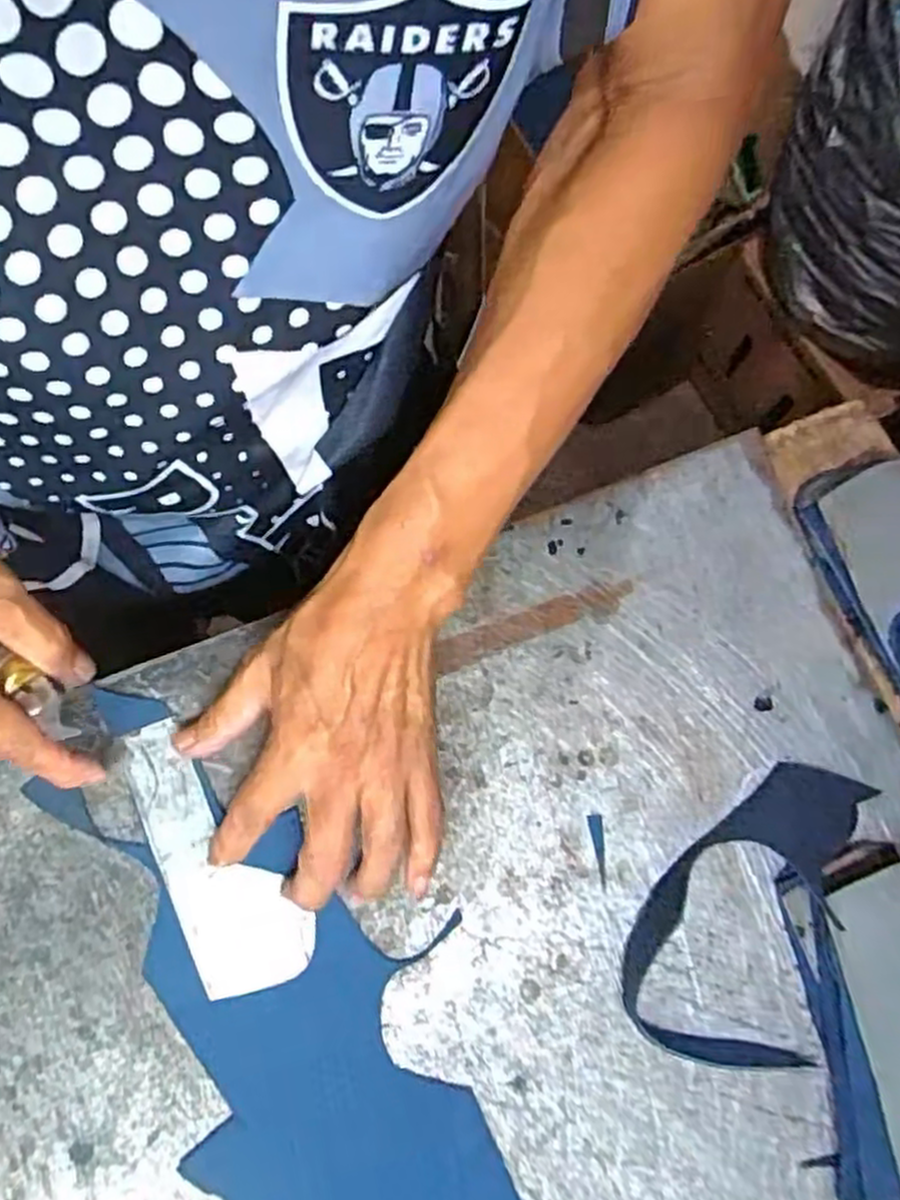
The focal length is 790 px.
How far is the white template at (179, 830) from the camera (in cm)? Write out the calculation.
Endpoints: (169, 718), (273, 988)
Actual size: about 13.9 cm
Size in pixels = sqrt((273 - 169)^2 + (988 - 718)^2) = 289 px
Distance = focal length * actual size / size in pixels = 790 * 13.9 / 289 = 38.0 cm
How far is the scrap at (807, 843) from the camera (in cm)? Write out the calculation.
Endpoints: (778, 762), (702, 1064)
Actual size: about 14.3 cm
Size in pixels = sqrt((778 - 702)^2 + (1064 - 762)^2) = 311 px
Distance = focal length * actual size / size in pixels = 790 * 14.3 / 311 = 36.3 cm
